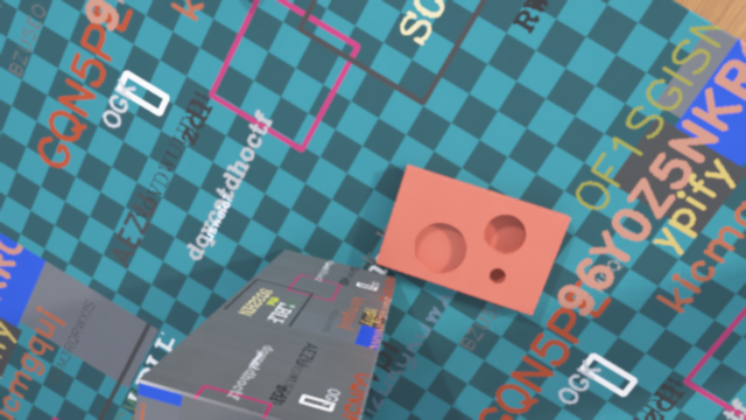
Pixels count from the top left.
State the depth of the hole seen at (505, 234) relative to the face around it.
0.9 centimeters
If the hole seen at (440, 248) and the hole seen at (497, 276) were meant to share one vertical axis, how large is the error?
4.2 centimeters
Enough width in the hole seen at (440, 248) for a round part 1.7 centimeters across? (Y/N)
Y
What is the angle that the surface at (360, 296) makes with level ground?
90°
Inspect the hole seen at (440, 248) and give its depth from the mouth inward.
0.5 centimeters
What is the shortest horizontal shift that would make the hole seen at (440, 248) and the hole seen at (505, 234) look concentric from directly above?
4.3 centimeters
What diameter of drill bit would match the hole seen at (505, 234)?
2.6 centimeters
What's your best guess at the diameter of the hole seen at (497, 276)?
1.1 centimeters
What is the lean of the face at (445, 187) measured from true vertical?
89°
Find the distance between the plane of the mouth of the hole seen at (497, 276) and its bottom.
0.8 centimeters
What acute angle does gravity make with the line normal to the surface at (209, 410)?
0°
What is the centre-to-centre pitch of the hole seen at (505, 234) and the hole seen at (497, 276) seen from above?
2.8 centimeters
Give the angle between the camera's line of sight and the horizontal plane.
77°
